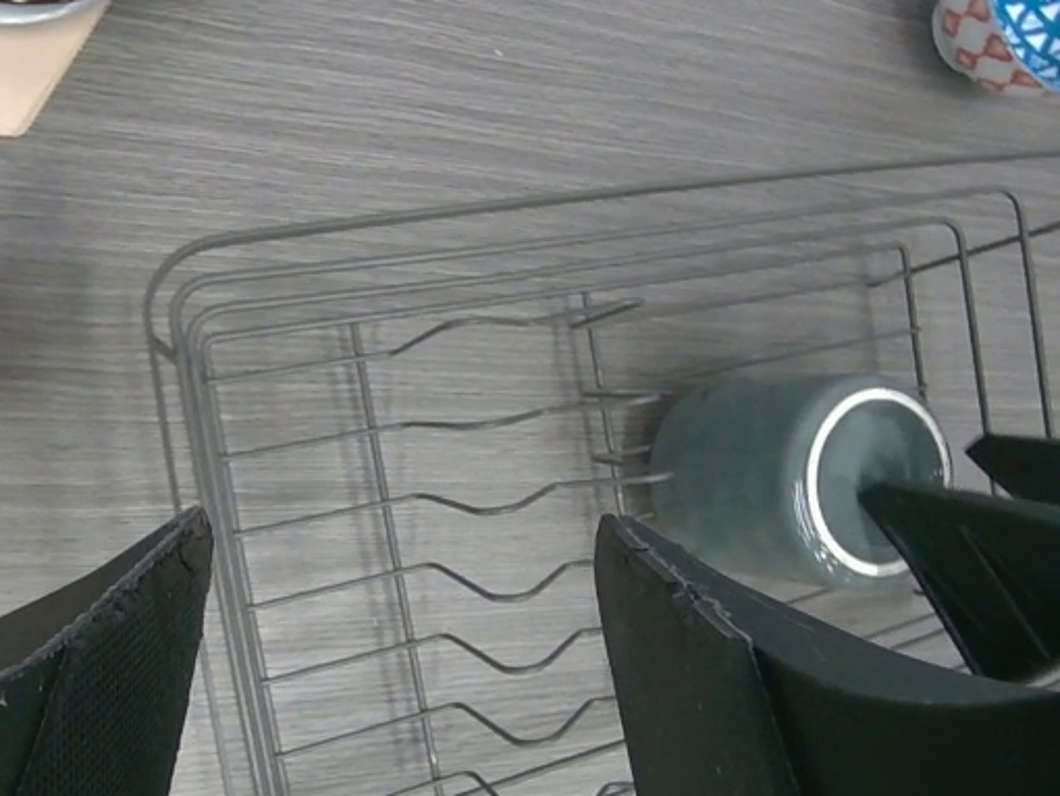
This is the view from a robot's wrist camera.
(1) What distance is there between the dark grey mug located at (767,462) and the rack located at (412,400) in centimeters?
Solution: 14.8 centimetres
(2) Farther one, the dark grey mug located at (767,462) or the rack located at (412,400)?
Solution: the rack
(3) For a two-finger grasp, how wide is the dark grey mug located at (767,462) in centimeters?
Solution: 8.0 centimetres
